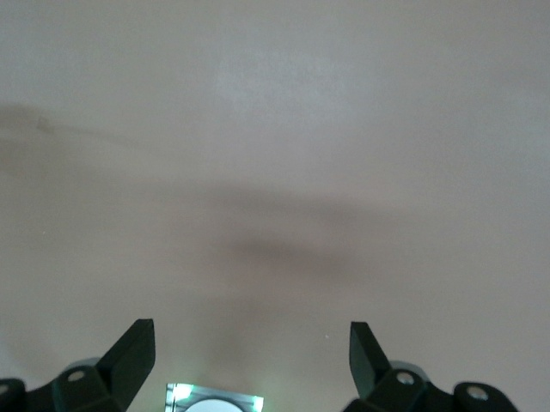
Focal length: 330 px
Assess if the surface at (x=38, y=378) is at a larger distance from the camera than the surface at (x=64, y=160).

Yes

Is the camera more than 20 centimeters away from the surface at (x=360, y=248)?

Yes

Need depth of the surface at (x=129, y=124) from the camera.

55.1 centimeters

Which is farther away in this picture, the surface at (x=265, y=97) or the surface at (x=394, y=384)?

The surface at (x=265, y=97)

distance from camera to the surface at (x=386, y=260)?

59.1 centimeters

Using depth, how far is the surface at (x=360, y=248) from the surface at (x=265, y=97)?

30.4 centimeters

